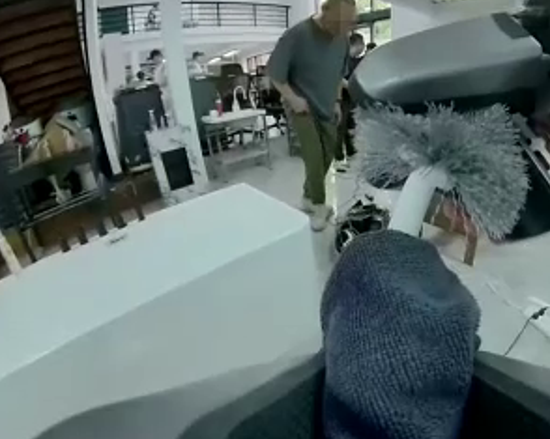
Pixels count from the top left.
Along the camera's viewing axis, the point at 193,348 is 103 centimeters out.
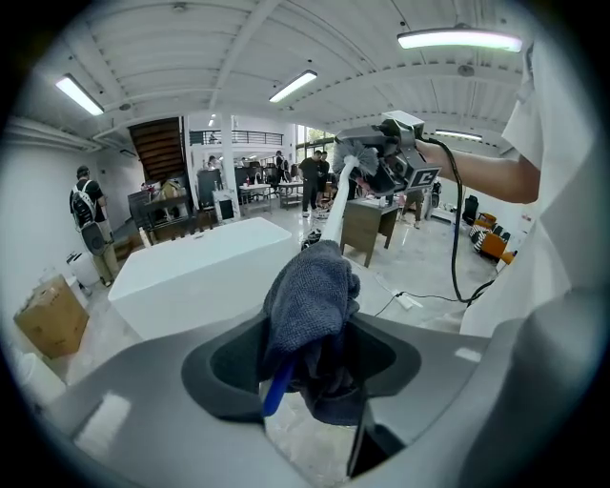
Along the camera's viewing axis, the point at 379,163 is 24 centimeters out.
